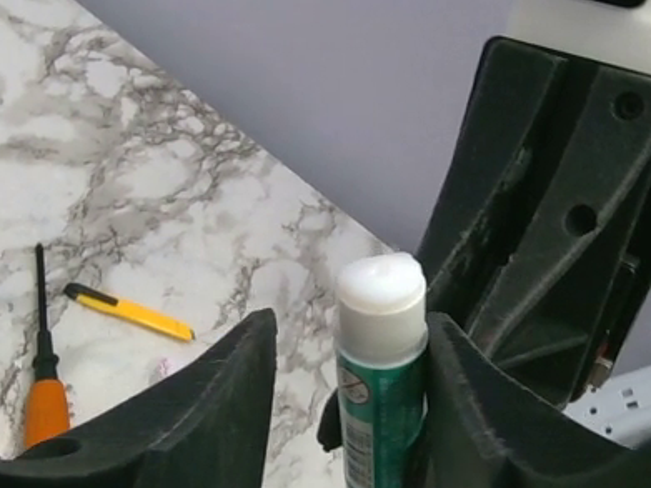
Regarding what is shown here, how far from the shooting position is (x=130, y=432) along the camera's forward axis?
0.272 feet

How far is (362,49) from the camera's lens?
694mm

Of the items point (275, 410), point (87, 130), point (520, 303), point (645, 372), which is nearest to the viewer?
point (520, 303)

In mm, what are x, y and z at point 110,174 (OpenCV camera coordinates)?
(-195, -64, 612)

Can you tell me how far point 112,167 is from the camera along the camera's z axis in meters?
0.617

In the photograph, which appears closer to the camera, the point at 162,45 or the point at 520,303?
the point at 520,303

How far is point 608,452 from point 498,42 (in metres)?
0.143

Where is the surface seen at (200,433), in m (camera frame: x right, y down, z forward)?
(-0.016, 0.025, 0.087)

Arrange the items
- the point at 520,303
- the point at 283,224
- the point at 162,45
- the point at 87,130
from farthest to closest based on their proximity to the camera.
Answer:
the point at 162,45 → the point at 283,224 → the point at 87,130 → the point at 520,303

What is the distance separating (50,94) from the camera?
625 millimetres

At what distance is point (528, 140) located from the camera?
0.592 ft

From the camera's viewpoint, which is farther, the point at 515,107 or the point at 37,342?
the point at 37,342

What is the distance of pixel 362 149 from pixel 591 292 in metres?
0.595

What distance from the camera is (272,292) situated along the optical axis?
643 mm

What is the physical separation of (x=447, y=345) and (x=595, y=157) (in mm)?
81

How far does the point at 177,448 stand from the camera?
78 mm

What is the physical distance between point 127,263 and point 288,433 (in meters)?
0.198

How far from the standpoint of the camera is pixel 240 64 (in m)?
0.748

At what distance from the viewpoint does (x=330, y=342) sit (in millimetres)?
648

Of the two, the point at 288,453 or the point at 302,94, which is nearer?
the point at 288,453

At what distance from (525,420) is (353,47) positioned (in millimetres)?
655

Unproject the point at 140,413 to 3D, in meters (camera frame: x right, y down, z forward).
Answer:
(-0.025, 0.023, 0.090)

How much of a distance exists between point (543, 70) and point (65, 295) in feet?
1.429
